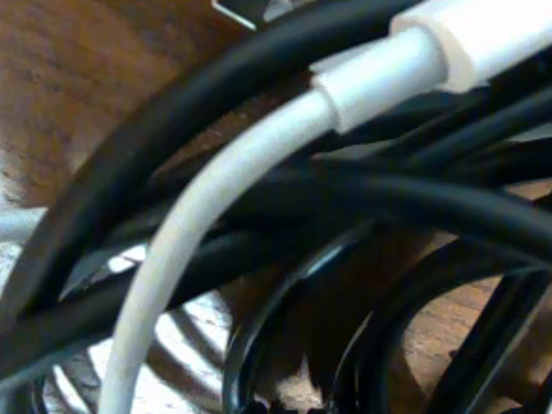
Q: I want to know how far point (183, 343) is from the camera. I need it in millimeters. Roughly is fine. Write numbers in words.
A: Ninety-three millimetres
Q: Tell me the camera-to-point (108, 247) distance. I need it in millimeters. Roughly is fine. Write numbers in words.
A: Sixty-eight millimetres
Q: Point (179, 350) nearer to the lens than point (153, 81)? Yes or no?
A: No
